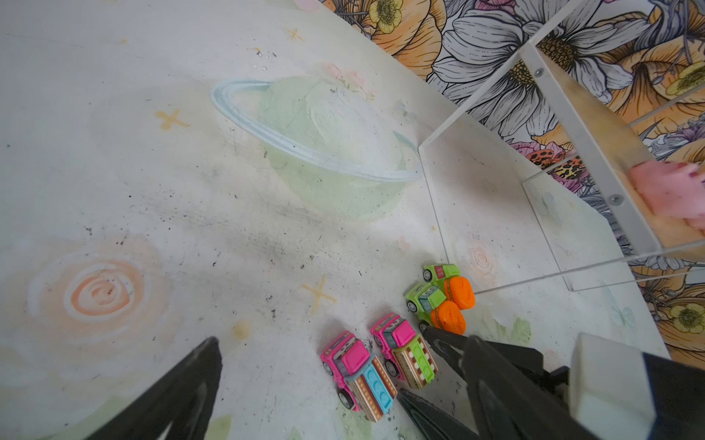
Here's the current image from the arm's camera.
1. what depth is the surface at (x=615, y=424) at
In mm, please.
about 99 mm
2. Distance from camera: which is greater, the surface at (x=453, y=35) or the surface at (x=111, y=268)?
the surface at (x=453, y=35)
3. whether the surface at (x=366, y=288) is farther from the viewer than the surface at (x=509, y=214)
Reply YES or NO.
NO
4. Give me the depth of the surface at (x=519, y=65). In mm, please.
about 455 mm
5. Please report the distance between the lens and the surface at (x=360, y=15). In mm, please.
about 439 mm
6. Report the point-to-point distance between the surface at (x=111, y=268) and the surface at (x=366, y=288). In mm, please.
about 186 mm
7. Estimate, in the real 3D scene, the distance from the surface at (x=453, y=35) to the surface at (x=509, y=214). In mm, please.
about 310 mm
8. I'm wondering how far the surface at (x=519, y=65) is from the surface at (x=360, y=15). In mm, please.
about 304 mm
